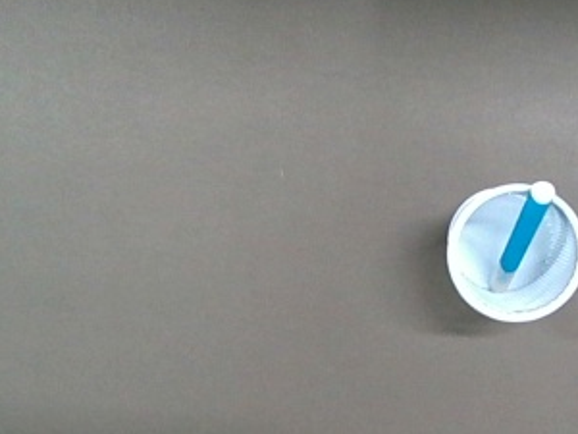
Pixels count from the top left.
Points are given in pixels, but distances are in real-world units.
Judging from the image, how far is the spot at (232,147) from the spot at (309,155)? 60 millimeters
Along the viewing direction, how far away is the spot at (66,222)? 628 millimeters
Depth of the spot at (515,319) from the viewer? 473 millimeters
